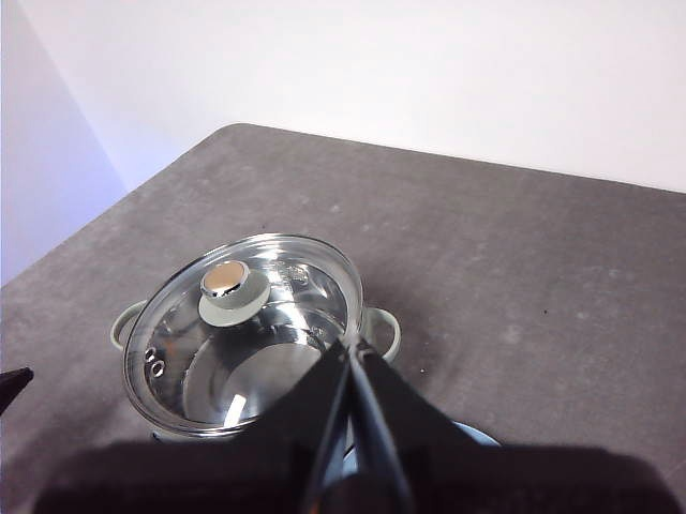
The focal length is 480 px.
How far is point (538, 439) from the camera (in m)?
0.477
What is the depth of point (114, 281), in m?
0.764
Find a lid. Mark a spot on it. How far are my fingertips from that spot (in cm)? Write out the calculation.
Where the fingertips would meet: at (351, 348), depth ≈ 13.4 cm
Lid: at (225, 377), depth ≈ 56.9 cm
Ahead = object depth - fingertip depth = 56.9 - 13.4 = 43.5 cm
Right of the fingertips ≈ -14.8 cm
Down from the fingertips ≈ 11.8 cm
Distance = sqrt(ahead^2 + right^2 + down^2) = sqrt(43.5^2 + (-14.8)^2 + 11.8^2) = 47.4 cm
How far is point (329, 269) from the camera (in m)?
0.515
